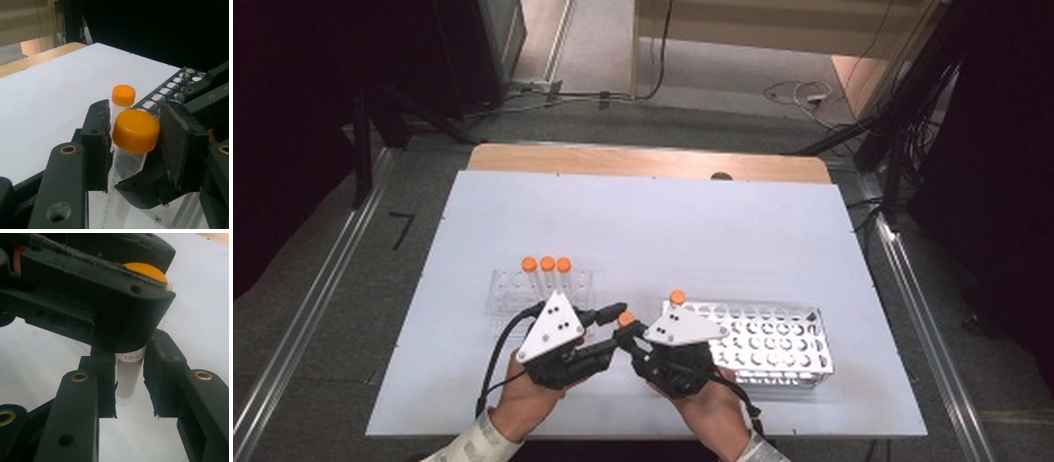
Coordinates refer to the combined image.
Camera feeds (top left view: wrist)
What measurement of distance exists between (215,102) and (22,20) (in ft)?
5.737

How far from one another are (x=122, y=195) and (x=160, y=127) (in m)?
0.045

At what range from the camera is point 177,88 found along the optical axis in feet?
0.999

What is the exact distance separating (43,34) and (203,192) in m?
1.877

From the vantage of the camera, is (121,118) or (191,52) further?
(191,52)

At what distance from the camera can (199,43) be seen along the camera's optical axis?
3.336 ft

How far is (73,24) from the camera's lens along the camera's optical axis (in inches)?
58.62

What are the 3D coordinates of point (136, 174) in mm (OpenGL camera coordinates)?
(11, -29, -102)

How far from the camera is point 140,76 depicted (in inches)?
19.24

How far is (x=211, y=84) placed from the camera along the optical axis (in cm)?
13.3

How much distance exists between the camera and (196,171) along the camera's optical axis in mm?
79

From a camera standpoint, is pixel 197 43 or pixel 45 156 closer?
pixel 45 156

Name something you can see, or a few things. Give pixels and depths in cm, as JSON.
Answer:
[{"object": "orange cap", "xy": [136, 129], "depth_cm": 9.2}]

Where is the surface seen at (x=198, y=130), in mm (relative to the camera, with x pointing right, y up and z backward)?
(31, -6, -76)

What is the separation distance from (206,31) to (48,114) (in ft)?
2.983

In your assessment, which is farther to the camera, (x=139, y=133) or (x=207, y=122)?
(x=207, y=122)

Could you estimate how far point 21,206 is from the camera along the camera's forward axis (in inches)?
2.40

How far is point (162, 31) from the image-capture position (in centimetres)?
112.2
